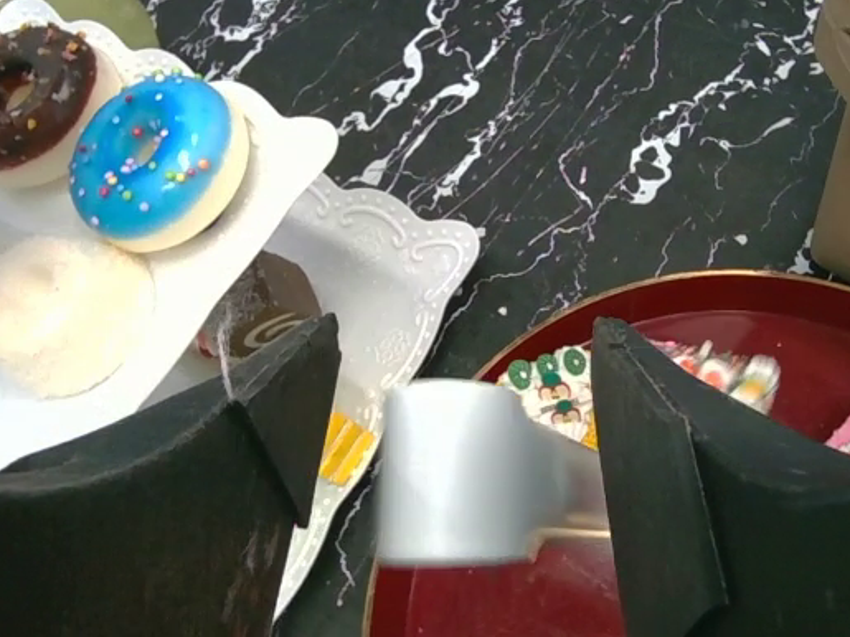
- If you were moving the blue donut located at <152, 142> instead, would you move it left or right, as the camera sees it, to put it dead centre?
= right
- Which direction in the picture, left or right, would the blue donut located at <152, 142> travel if it were pushed directly toward the gripper?
= right
